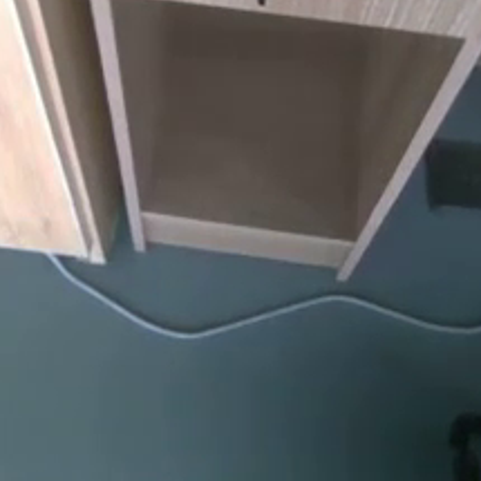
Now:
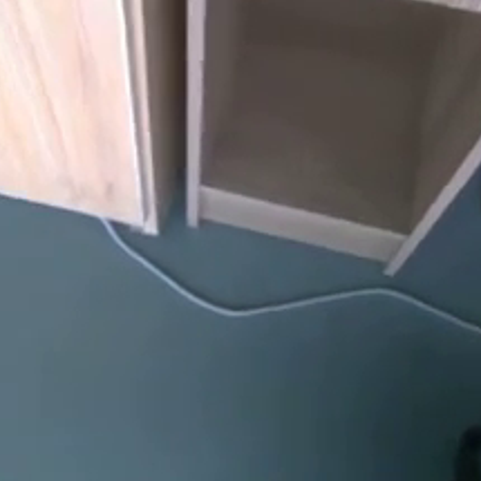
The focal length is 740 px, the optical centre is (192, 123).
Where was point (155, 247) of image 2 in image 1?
[103, 276]
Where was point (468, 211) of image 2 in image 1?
[413, 209]
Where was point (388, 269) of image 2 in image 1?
[340, 275]
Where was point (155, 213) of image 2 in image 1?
[99, 243]
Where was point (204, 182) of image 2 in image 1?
[145, 208]
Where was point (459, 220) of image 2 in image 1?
[404, 220]
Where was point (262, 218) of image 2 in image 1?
[207, 237]
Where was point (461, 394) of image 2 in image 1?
[421, 394]
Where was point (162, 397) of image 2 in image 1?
[120, 431]
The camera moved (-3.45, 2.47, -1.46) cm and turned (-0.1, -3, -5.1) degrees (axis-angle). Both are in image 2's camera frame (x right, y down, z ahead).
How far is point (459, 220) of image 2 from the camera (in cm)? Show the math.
Same point in image 1: (404, 220)
Lens distortion: small
With the camera's turn undone = (404, 220) rotated by (0.1, 3, 5.1) degrees = (437, 241)
Shift in x = 437 - 459 = -22 px
Pixels from centre = 437 - 192 = 245 px
Depth = (focal length * move right - pixels from centre * move ahead) / shift = (740 * (-3.45) - 245 * (-1.46)) / (-22) = (-2553 - (-357.7)) / (-22) = -2195.3 / (-22) = 99.8 cm
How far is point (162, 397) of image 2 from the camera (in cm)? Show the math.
Same point in image 1: (120, 431)
Lens distortion: small
With the camera's turn undone = (120, 431) rotated by (0.1, 3, 5.1) degrees = (132, 422)
Shift in x = 132 - 162 = -30 px
Pixels from centre = 132 - 192 = -60 px
Depth = (focal length * move right - pixels from centre * move ahead) / shift = (740 * (-3.45) - (-60) * (-1.46)) / (-30) = (-2553 - 87.6) / (-30) = -2640.6 / (-30) = 88.0 cm
